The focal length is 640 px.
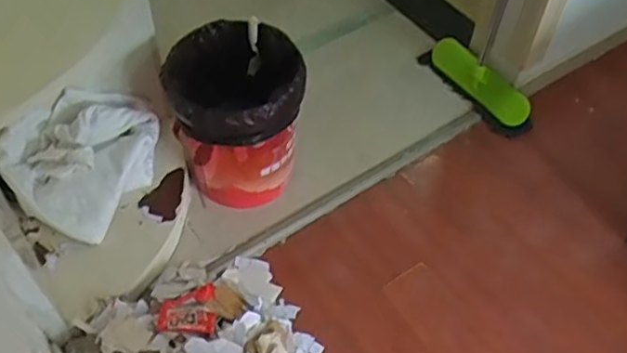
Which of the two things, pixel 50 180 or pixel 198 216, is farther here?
pixel 198 216

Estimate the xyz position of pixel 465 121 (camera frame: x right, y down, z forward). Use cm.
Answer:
(44.7, -16.2, 186.5)

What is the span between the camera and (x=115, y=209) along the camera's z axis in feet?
4.772

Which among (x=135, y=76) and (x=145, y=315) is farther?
(x=135, y=76)

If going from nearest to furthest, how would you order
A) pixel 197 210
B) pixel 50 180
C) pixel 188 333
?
pixel 188 333
pixel 50 180
pixel 197 210

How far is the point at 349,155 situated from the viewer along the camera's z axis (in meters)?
1.747

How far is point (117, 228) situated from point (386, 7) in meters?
1.054

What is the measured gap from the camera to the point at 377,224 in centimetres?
162.2

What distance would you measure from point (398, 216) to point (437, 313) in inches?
10.37

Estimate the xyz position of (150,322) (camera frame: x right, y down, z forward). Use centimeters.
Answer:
(-33.4, 30.1, 132.0)

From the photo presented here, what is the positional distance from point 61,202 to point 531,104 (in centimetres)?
126.3

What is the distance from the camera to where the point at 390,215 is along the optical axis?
1628mm

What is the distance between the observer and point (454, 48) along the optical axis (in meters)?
1.757

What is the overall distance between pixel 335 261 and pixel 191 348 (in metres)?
0.441

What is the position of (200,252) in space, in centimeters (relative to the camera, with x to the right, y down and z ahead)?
(-27.8, 18.6, 157.4)

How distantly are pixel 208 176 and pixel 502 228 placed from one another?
0.742 metres

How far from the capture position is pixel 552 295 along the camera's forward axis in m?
1.464

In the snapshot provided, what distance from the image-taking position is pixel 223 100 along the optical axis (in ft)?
5.009

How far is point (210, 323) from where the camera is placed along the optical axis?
1.339 m

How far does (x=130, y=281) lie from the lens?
1.456 meters

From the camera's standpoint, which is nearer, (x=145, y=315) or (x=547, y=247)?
(x=145, y=315)

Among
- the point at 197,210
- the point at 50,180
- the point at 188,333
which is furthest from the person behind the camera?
the point at 197,210

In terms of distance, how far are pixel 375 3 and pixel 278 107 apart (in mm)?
781
